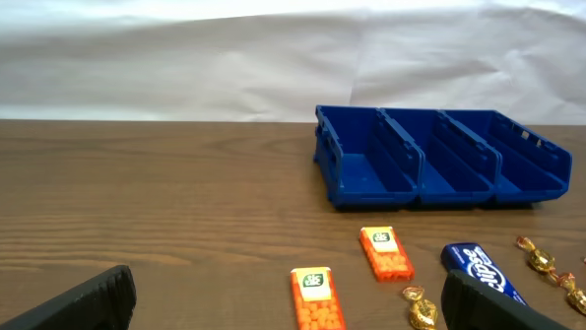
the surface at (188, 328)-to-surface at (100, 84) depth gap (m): 0.30
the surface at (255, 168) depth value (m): 0.48
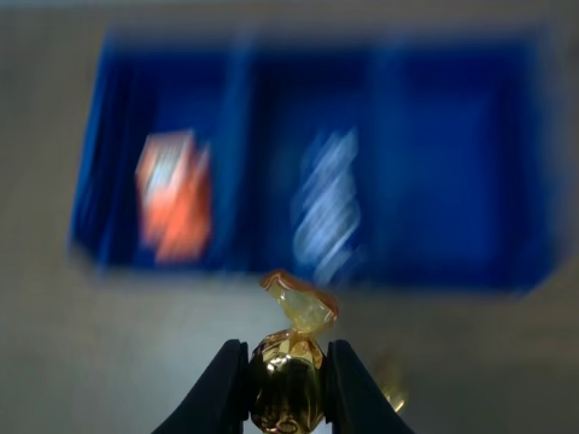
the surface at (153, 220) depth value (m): 0.29
